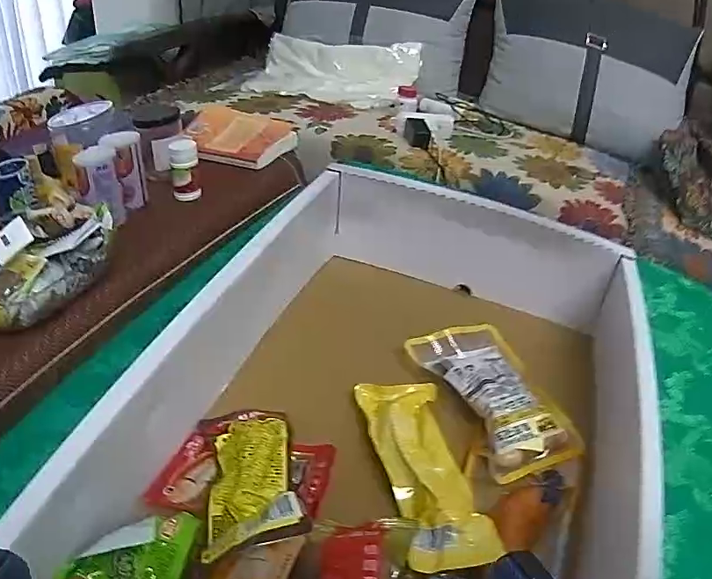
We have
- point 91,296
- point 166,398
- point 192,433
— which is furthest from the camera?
point 91,296

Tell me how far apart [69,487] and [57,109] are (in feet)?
3.87

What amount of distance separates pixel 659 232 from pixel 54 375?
1.06 metres

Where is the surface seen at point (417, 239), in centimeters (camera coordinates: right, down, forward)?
(6.4, -5.2, 55.6)

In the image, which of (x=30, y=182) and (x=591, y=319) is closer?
(x=591, y=319)

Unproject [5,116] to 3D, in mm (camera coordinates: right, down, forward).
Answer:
(-764, -439, 1016)

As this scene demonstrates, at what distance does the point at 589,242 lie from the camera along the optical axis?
491 millimetres

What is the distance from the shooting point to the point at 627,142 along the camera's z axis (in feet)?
4.08

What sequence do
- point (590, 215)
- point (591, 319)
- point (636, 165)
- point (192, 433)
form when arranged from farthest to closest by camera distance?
point (636, 165)
point (590, 215)
point (591, 319)
point (192, 433)

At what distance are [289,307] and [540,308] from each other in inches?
10.08

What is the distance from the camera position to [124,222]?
30.35 inches

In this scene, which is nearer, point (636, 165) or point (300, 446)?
point (300, 446)

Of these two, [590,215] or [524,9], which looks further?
[524,9]

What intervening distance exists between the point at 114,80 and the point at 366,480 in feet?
4.52

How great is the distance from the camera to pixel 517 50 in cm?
132.6

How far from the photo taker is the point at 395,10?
139.1cm

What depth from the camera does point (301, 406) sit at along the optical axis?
1.349 feet

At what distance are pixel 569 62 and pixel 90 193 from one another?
1179 millimetres

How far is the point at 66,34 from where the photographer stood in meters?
1.99

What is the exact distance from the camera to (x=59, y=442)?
14.02 inches

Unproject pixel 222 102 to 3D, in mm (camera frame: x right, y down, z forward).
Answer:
(-319, -491, 1317)

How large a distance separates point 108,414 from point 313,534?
0.14 metres

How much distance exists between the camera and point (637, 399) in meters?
0.34
